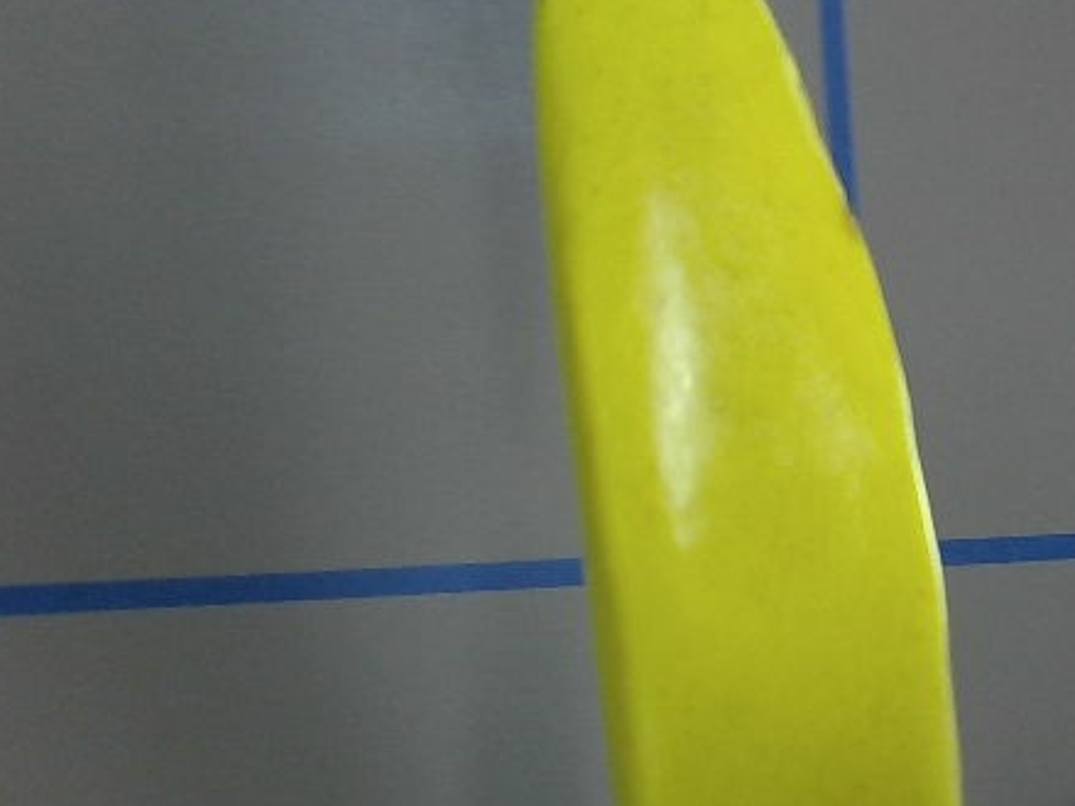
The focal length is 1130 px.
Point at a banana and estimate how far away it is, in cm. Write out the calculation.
Location: (765, 576)
Opposite edges: (576, 442), (907, 404)
Size in the image = sqrt((907 - 576)**2 + (442 - 404)**2) = 333 px
Real size ~ 3.9 cm
Depth = focal length * real size / size in the image = 1130 * 3.9 / 333 = 13.2 cm
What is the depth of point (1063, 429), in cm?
45.5
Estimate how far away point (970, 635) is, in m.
0.441
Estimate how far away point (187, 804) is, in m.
0.384
